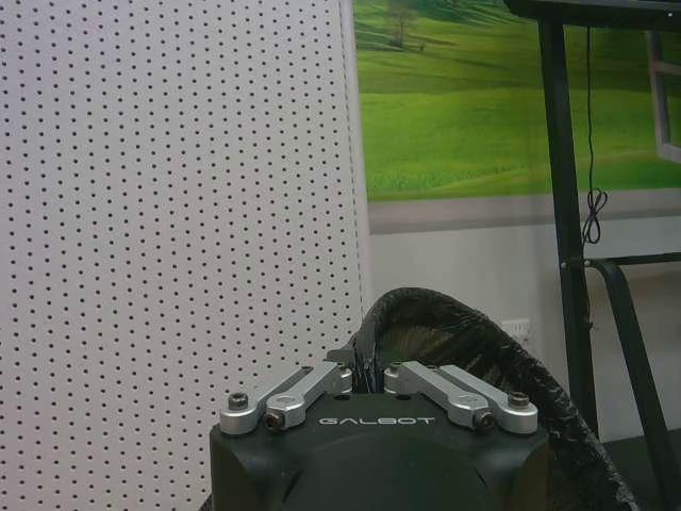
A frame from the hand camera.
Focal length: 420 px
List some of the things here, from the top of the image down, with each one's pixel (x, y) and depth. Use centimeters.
green landscape picture: [451, 91]; 114.0 cm
black coiled cable: [597, 198]; 117.8 cm
white perforated board: [183, 219]; 49.9 cm
black metal frame: [575, 295]; 101.9 cm
white wall socket: [518, 329]; 113.4 cm

